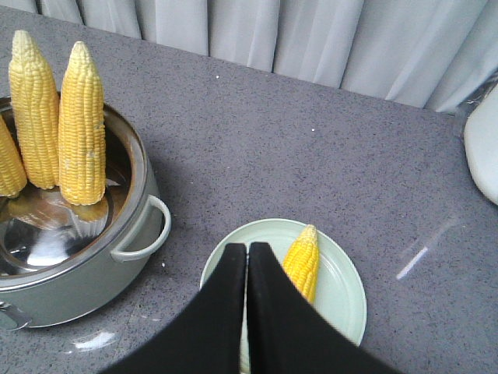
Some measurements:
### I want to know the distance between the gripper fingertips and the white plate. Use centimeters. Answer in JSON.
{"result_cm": 37.1}

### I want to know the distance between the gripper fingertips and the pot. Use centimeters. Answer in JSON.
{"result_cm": 42.2}

